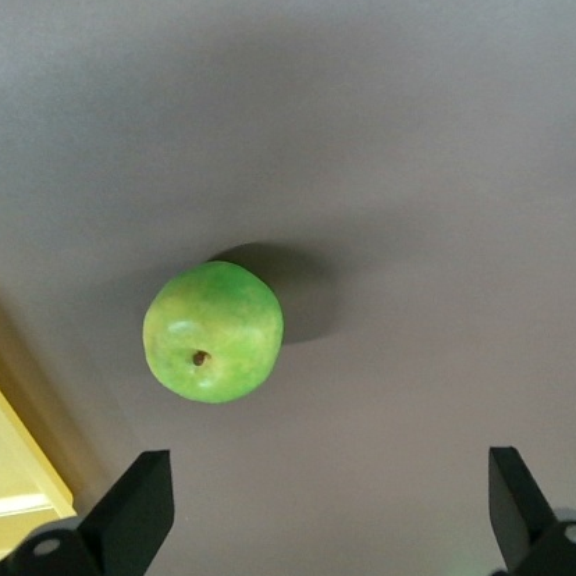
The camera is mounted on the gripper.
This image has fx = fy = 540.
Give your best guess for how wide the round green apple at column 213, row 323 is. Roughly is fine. About 8 centimetres
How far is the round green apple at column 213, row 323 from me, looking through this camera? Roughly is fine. About 29 centimetres
